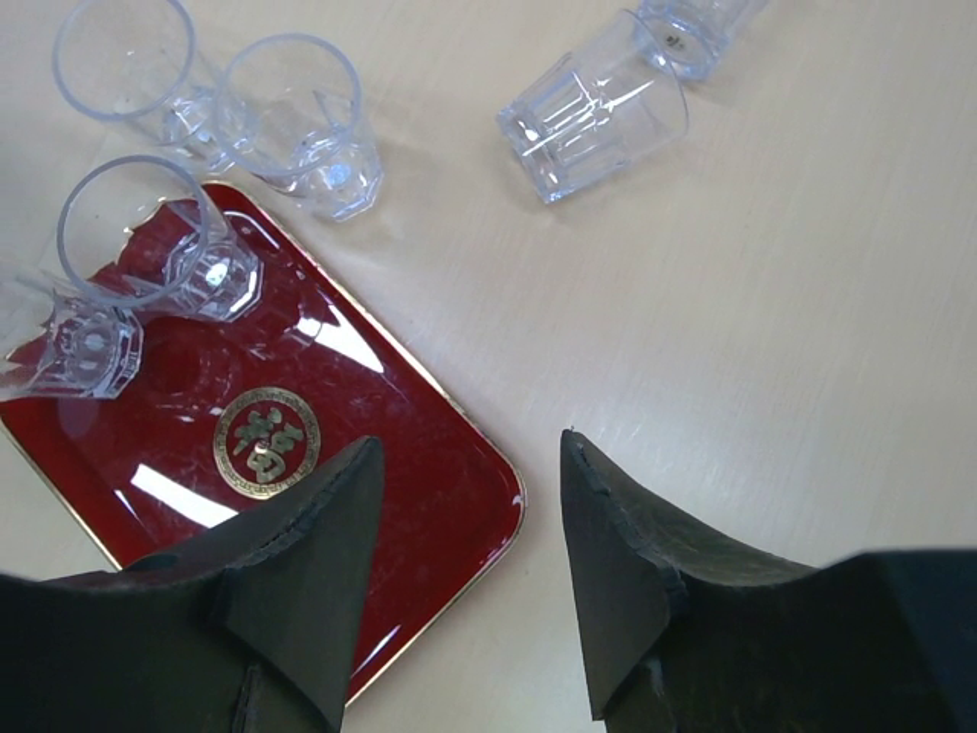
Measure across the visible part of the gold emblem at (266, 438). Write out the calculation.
Physical span ≈ 5.4 cm
Opposite edges: (219, 468), (311, 412)
Apparent span = √((311 - 219)² + (468 - 412)²) = 108 px
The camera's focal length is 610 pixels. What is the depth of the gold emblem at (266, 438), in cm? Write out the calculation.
Depth = focal length × physical span / apparent span = 610 × 5.4 / 108 = 30.5 cm
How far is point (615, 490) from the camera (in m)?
0.103
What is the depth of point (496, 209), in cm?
30.9
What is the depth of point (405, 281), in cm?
30.7
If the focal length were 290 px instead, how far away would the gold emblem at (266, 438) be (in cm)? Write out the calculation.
Depth = focal length × physical span / apparent span = 290 × 5.4 / 108 = 14.5 cm
